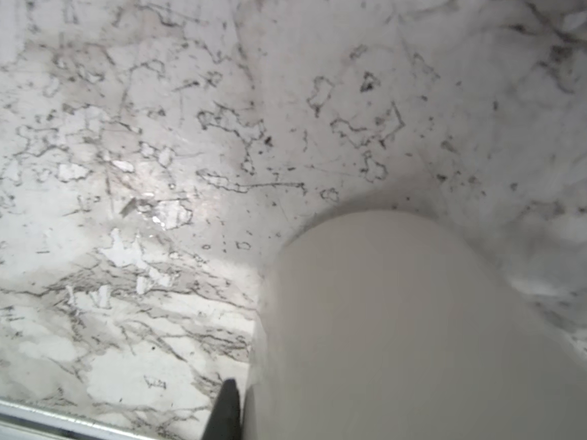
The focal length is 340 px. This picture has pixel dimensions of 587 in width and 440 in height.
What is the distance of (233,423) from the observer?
0.255ft

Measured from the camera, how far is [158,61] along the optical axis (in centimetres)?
9.9

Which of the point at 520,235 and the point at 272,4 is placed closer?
the point at 272,4

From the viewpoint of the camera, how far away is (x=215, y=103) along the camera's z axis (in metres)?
0.10

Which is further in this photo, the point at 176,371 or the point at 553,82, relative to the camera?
the point at 176,371

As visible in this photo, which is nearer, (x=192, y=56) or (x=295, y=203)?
(x=192, y=56)

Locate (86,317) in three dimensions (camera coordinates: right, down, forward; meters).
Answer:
(-0.090, 0.039, 0.139)

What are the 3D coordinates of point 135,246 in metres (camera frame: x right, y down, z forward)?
(-0.062, 0.009, 0.125)

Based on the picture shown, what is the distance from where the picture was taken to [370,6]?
0.10 m

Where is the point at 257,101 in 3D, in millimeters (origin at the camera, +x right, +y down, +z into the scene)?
(-12, -35, 105)

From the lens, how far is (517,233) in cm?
12.6

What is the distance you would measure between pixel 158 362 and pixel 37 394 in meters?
0.07

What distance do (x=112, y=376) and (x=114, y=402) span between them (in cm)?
1.6

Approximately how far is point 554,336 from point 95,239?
178mm

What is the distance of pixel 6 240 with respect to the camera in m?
0.12

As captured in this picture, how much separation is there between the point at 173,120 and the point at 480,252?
0.11m

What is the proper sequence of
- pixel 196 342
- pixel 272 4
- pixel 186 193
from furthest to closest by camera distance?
pixel 196 342 → pixel 186 193 → pixel 272 4

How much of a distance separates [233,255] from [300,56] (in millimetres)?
69

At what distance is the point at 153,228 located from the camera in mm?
122

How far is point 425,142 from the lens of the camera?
0.368 feet

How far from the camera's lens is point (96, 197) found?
0.12 m

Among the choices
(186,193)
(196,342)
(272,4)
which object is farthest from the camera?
(196,342)

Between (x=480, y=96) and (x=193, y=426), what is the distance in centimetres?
17.6
